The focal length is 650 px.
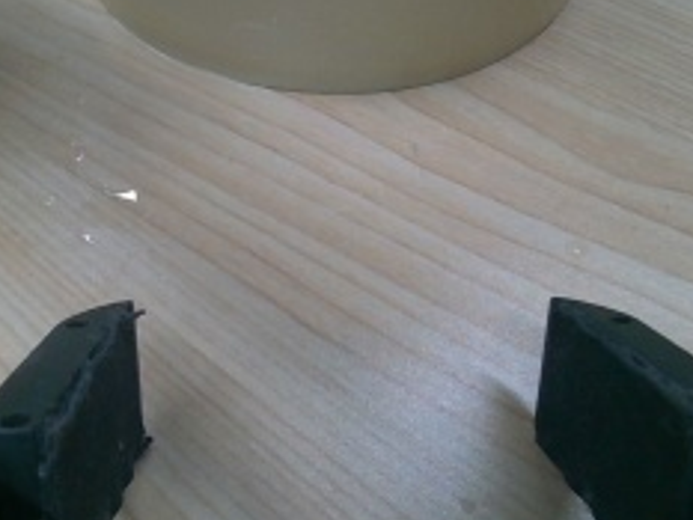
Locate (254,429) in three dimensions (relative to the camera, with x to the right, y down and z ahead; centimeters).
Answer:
(-1.5, 2.8, 10.4)

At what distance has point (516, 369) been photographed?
11.4 cm

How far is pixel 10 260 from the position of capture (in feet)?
0.386

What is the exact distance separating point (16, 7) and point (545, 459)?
15.8 centimetres

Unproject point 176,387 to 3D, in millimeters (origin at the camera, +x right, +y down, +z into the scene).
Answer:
(-29, 22, 106)

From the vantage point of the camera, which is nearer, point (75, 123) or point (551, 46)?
point (75, 123)

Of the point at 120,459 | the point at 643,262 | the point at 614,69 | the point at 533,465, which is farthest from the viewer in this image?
the point at 614,69

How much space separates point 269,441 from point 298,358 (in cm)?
1.6

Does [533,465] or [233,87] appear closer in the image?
[533,465]

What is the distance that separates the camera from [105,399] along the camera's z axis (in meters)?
0.071

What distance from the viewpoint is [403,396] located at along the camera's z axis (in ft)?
0.359

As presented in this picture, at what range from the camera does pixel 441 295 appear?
121mm

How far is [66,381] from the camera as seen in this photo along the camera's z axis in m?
0.064

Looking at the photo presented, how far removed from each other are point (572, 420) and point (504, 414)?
0.024 metres

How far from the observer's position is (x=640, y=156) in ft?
0.475

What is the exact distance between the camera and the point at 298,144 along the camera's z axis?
139 millimetres

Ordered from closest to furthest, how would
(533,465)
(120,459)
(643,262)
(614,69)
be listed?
(120,459) → (533,465) → (643,262) → (614,69)

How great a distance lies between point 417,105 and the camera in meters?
0.148

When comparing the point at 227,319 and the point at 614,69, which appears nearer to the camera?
the point at 227,319

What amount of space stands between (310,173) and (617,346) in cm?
7.5

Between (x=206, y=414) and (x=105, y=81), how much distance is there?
85 millimetres

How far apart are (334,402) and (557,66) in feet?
0.328

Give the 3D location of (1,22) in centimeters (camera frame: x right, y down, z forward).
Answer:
(-8.5, -5.9, 15.5)
